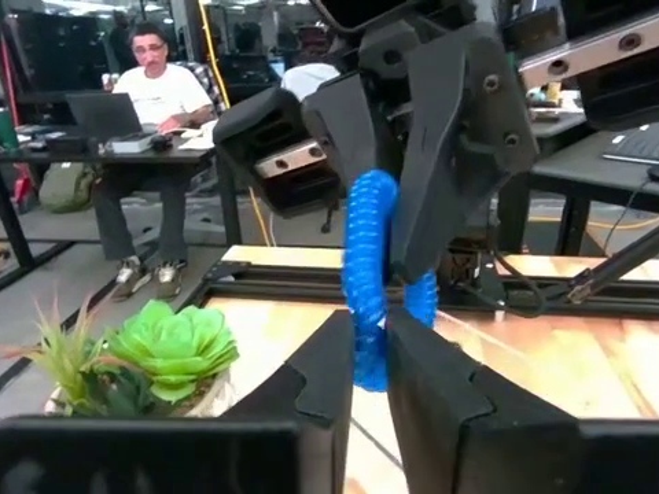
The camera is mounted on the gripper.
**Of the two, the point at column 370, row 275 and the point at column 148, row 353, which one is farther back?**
The point at column 148, row 353

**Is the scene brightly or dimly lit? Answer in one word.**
Brightly

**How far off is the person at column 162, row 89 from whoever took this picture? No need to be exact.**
Approx. 2.75 m

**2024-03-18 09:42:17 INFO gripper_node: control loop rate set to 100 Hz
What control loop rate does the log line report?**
The log line reports a control loop rate of 100 Hz.

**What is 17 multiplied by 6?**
17 multiplied by 6 is 102.

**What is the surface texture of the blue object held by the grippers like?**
The blue object has a ridged, bumpy texture.

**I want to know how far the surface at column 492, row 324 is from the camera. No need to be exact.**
Approx. 0.58 m

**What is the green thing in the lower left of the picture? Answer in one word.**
Plant

